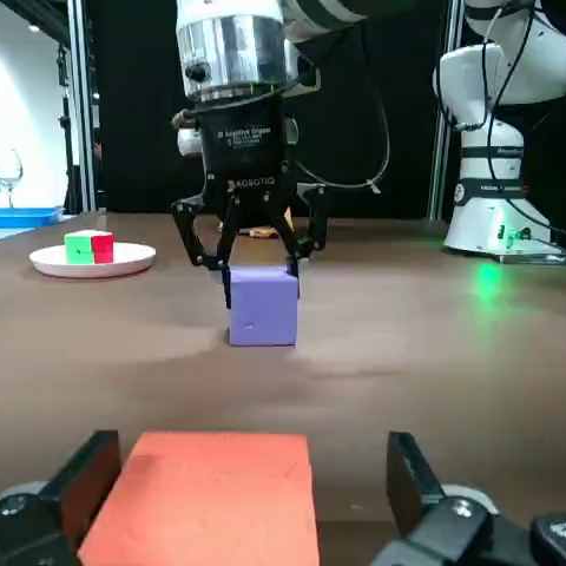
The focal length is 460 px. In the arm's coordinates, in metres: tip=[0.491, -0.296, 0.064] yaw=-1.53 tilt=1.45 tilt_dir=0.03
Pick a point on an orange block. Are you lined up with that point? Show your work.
Orange block: pixel (217, 497)
Going straight down, the gripper lands at: (256, 451)
Error right in the image: about -0.010 m
Error up in the image: about -0.023 m
Image right, in the arm's axes = (cos(yaw), sin(yaw)) = (cos(-1.53), sin(-1.53)) = (0.041, -0.999)
Image up, in the arm's axes = (-sin(yaw), cos(yaw)) = (0.999, 0.041)
Move = error right * image right + error up * image up = -0.010 * (0.041, -0.999) + (-0.023) * (0.999, 0.041) = (-0.023, 0.009) m
Goal = tip + move = (0.491, -0.296) + (-0.023, 0.009) = (0.468, -0.287) m
Length of the move = sqrt((-0.023)^2 + 0.009^2) = 0.025 m
Lined up (within 0.02 m)? 0.025 >= 0.02, so no
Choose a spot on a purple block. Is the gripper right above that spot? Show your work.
Purple block: pixel (263, 304)
Going straight down, the gripper lands at: (256, 451)
Error right in the image: about -0.009 m
Error up in the image: about 0.249 m
Image right, in the arm's axes = (cos(yaw), sin(yaw)) = (cos(-1.53), sin(-1.53)) = (0.041, -0.999)
Image up, in the arm's axes = (-sin(yaw), cos(yaw)) = (0.999, 0.041)
Move = error right * image right + error up * image up = -0.009 * (0.041, -0.999) + 0.249 * (0.999, 0.041) = (0.248, 0.019) m
Goal = tip + move = (0.491, -0.296) + (0.248, 0.019) = (0.739, -0.277) m
Length of the move = sqrt(0.248^2 + 0.019^2) = 0.249 m
Lined up (within 0.02 m)? 0.249 >= 0.02, so no
